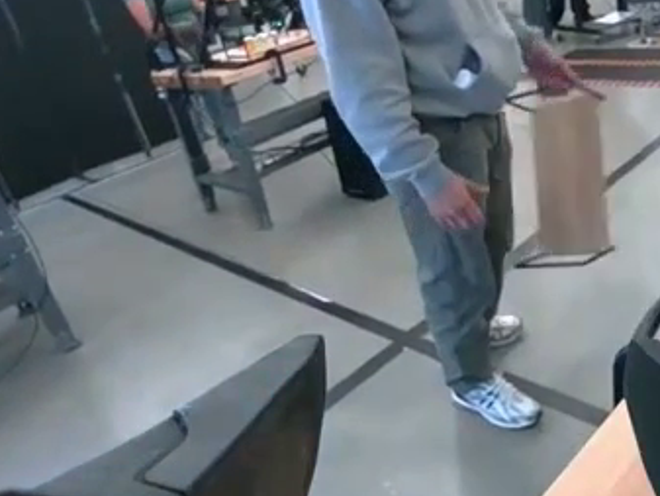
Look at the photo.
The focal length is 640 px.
Between the surface at (185, 0) and the surface at (114, 257), the distance is 1.50 meters.
The estimated depth of the surface at (116, 479) from the camera is 0.06 meters.
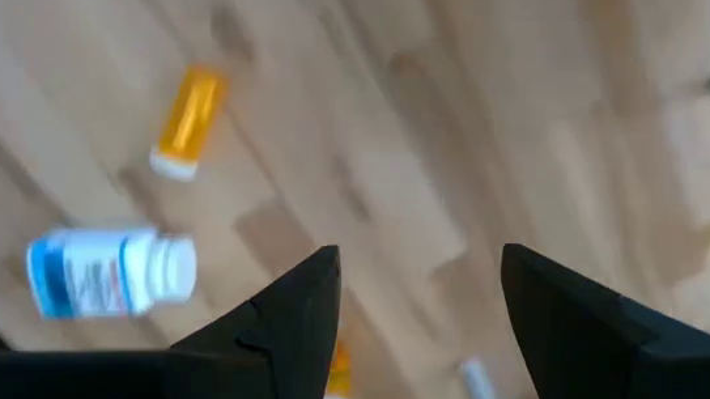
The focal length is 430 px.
Between the surface at (343, 217) and the surface at (202, 105), the distance is 0.11 meters.
The estimated depth of the surface at (343, 217) from the camera is 0.29 meters.
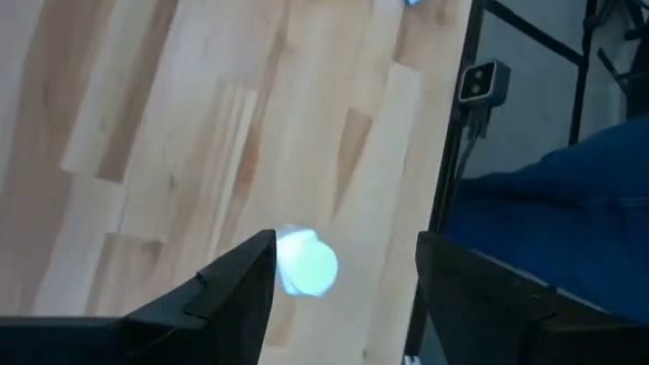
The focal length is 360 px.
Between the surface at (636, 105) and the surface at (119, 112), the distance is 2.61 meters.
The estimated depth of the surface at (185, 168) from the camera is 0.31 meters.
